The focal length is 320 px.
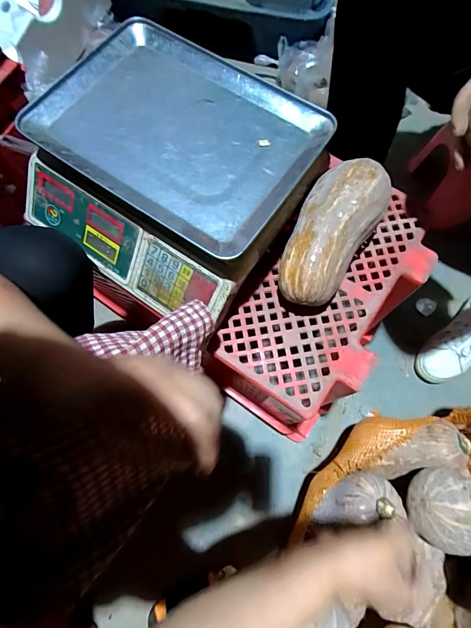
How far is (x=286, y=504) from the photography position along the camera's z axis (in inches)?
25.50

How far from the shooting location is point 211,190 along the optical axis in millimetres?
378

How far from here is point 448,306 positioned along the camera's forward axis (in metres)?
0.755

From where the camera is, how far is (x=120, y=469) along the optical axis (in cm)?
29.6

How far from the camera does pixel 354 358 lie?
41.7 centimetres

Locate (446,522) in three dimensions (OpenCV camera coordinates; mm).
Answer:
(266, 263, 401)

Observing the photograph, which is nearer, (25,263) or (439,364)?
(25,263)

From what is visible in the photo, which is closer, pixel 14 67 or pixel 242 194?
pixel 242 194

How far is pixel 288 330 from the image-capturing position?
43.2 cm

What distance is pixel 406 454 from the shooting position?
19.55 inches

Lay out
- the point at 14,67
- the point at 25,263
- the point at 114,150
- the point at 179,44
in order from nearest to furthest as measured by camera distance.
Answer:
the point at 25,263, the point at 114,150, the point at 179,44, the point at 14,67

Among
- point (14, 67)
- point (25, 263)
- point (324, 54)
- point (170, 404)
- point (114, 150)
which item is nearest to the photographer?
point (170, 404)

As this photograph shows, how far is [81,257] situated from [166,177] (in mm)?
140

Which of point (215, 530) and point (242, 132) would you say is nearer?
point (242, 132)

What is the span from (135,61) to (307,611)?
680mm

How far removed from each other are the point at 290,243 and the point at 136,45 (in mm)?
359

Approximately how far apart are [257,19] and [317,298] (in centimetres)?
98.2

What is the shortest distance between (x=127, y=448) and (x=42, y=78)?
1.072 meters

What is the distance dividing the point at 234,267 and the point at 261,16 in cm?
94.4

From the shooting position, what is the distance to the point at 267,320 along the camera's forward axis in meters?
0.437

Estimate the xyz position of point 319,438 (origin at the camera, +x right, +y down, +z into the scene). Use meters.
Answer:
(0.181, 0.268, 0.685)

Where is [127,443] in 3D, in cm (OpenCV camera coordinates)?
(-10.1, 12.1, 29.7)

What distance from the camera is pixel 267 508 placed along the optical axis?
0.651 meters
